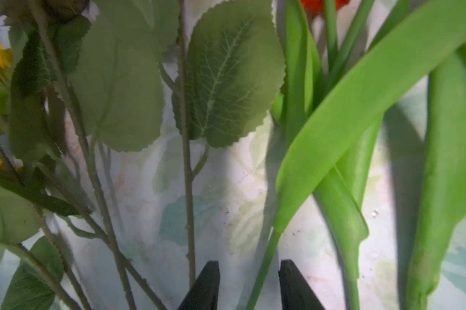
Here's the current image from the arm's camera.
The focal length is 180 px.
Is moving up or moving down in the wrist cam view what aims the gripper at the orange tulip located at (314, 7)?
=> up
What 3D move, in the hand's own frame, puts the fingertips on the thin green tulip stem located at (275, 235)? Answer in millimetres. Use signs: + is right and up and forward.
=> 15, 3, 13
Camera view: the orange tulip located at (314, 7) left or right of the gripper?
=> right
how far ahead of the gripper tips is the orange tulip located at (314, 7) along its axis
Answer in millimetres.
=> 49
